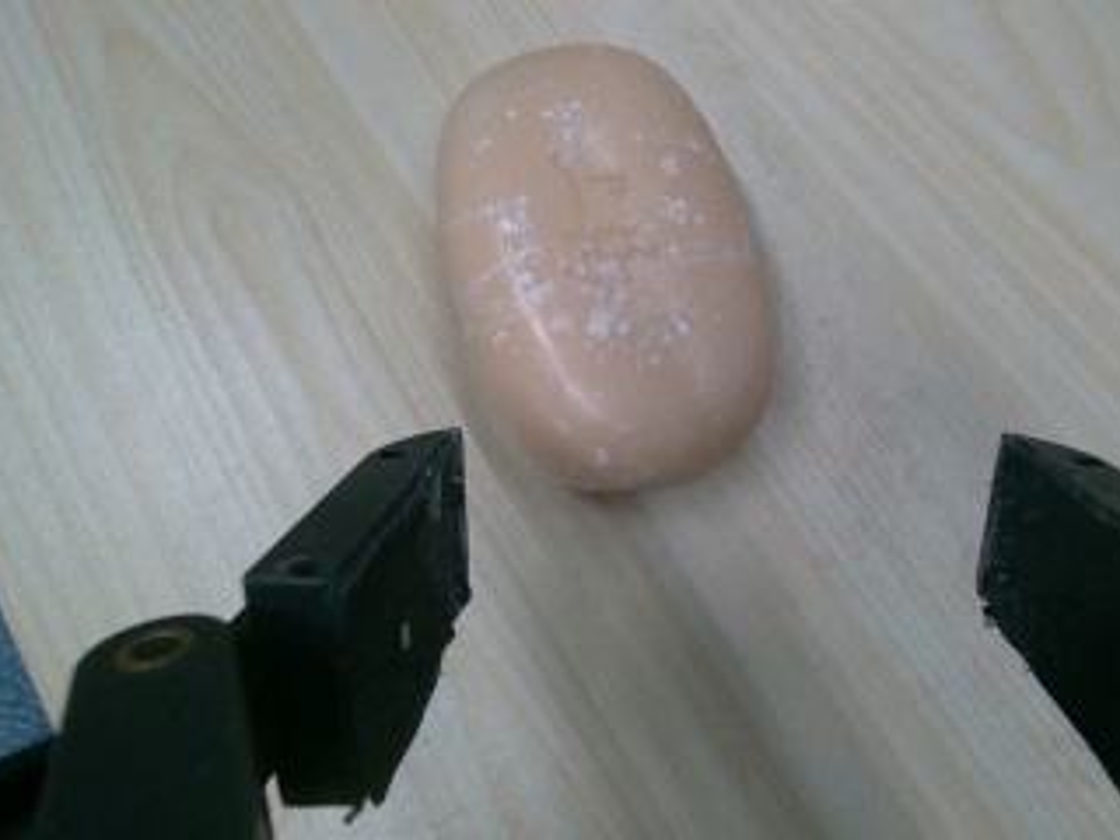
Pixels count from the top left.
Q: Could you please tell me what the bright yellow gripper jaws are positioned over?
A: The jaws are black, over a wood-grain surface.
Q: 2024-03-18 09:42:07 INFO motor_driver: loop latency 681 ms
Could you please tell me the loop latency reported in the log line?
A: 681 ms
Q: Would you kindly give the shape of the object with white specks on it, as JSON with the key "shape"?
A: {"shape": "rounded oval"}
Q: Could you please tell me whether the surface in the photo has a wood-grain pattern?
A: Yes, the surface has a light wood-grain pattern.
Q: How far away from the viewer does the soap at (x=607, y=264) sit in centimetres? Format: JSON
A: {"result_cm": 13.5}
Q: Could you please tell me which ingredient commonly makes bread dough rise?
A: Yeast
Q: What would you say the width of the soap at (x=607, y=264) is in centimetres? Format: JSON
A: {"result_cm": 5.7}
